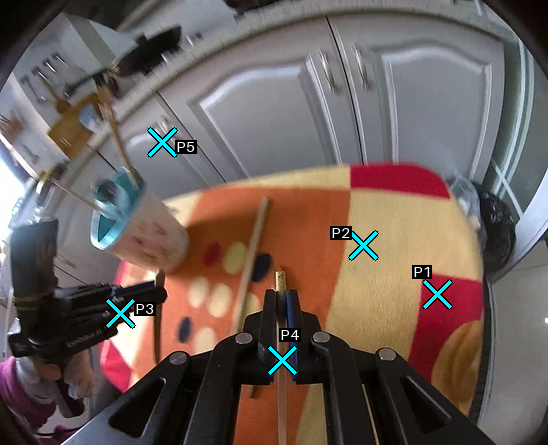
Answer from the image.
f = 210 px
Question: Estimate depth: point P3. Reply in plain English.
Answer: Roughly 13.2 centimeters.

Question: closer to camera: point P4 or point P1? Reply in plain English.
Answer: Going with point P4.

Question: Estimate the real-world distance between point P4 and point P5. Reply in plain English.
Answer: roughly 68.0 centimeters

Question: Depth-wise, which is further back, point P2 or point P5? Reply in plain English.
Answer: My answer is point P5.

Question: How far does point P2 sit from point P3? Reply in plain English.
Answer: I'd say 23.6 centimeters.

